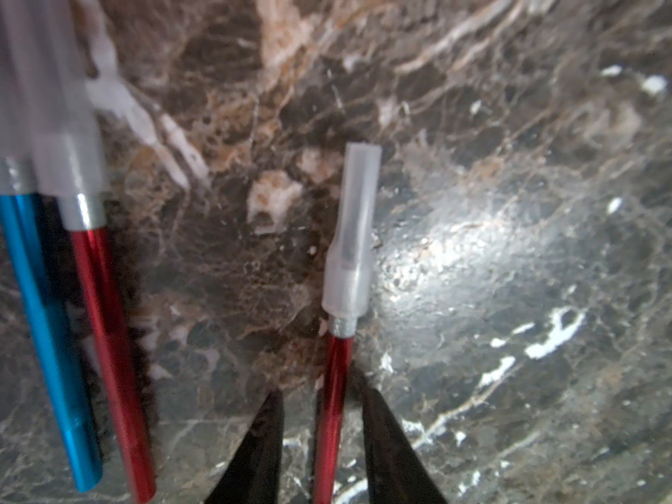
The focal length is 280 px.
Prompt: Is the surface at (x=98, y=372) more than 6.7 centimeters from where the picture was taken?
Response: yes

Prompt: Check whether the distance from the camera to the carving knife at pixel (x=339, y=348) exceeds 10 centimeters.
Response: no

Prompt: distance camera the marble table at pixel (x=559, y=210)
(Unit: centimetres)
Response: 8.4 centimeters

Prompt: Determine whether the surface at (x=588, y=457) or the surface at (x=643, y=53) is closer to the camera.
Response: the surface at (x=643, y=53)

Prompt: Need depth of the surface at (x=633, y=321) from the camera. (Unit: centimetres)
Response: 10.1 centimeters

